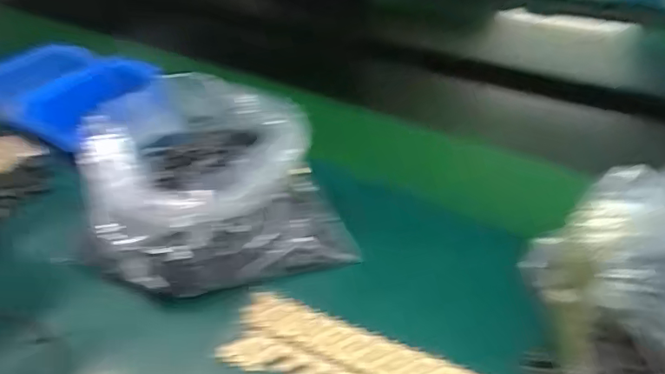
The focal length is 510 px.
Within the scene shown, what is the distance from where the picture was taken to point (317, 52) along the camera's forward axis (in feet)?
3.103

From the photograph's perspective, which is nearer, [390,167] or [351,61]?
[390,167]

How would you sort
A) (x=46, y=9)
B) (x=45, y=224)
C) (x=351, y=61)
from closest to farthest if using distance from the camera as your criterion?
1. (x=45, y=224)
2. (x=351, y=61)
3. (x=46, y=9)

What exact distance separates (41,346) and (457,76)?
587 mm

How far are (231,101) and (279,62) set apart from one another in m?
0.521

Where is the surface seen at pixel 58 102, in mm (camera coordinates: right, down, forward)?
(-334, -103, 624)

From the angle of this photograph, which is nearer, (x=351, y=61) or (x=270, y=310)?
(x=270, y=310)

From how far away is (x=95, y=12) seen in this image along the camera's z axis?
3.574 feet

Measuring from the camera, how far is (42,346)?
415 mm

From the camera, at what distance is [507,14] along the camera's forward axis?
39.05 inches

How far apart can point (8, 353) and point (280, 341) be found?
0.219 metres

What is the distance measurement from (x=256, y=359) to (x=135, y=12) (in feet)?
2.875

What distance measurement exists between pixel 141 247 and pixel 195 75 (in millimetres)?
176

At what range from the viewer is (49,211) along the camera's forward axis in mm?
539

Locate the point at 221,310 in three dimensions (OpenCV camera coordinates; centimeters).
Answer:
(-9.2, 10.3, 42.6)

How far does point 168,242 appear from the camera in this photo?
1.337 ft

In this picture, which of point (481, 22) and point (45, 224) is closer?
point (45, 224)

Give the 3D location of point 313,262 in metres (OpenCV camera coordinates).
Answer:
(-0.016, 0.065, 0.441)

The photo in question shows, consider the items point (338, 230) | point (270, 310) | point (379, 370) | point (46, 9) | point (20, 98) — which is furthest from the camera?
point (46, 9)

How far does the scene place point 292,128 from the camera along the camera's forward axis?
0.455m

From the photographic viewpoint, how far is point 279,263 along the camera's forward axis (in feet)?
1.438

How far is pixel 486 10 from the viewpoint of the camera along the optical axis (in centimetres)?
104.4

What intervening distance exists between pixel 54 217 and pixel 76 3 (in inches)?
29.80
